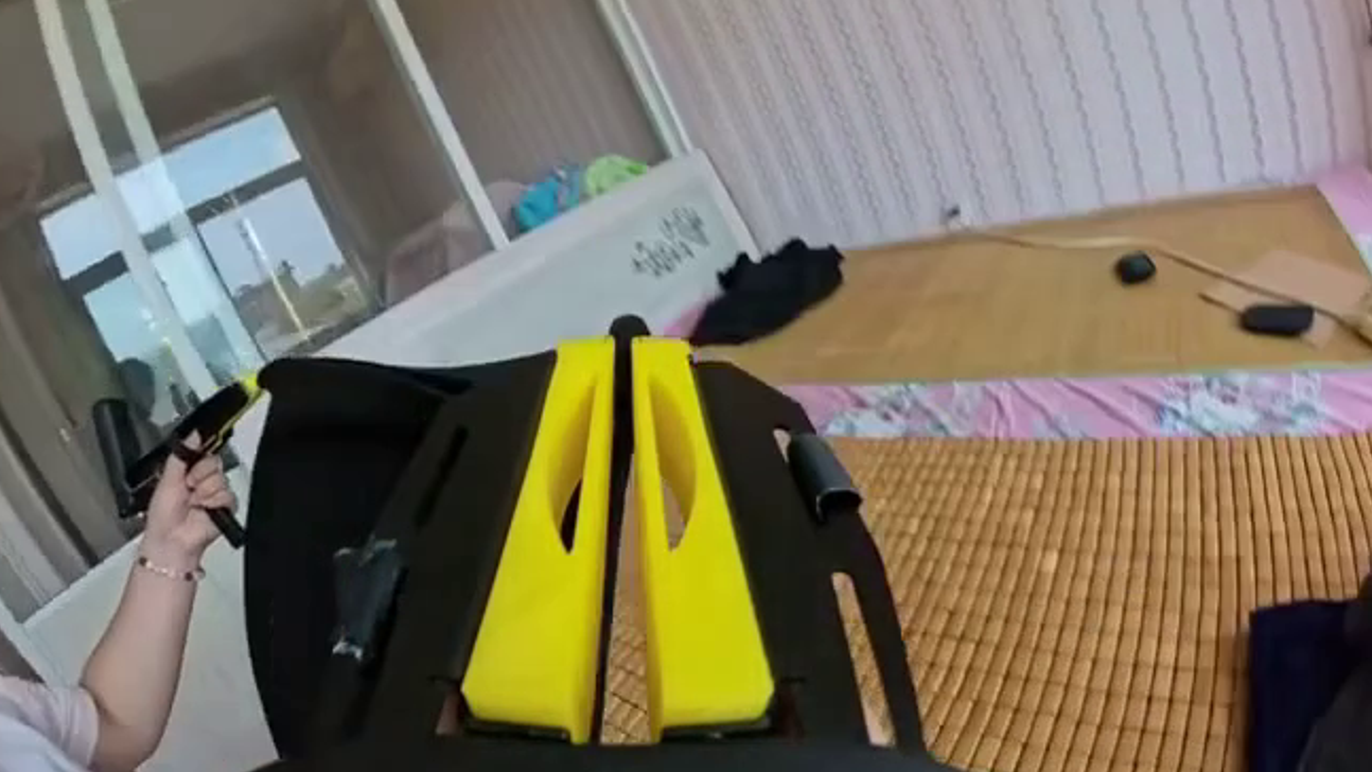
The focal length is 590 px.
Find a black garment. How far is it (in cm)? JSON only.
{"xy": [758, 300], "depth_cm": 180.3}
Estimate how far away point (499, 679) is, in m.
0.059
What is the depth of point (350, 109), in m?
1.590
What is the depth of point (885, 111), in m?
1.696
